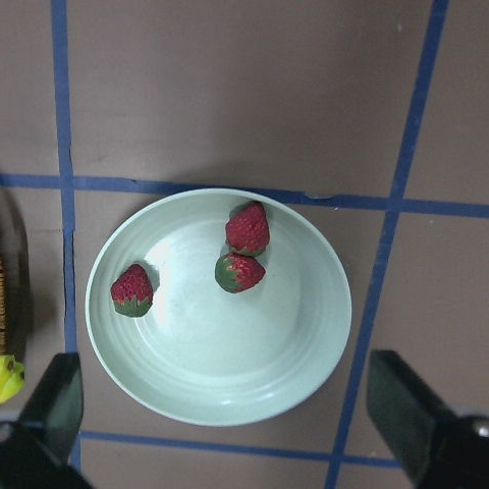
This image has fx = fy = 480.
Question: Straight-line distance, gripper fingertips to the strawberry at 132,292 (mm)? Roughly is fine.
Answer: 189 millimetres

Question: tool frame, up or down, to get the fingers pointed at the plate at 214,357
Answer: down

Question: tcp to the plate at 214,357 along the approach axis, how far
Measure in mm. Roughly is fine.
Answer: 212 millimetres

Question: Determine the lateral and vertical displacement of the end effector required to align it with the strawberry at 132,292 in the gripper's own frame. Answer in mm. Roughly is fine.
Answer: left 56 millimetres; down 35 millimetres

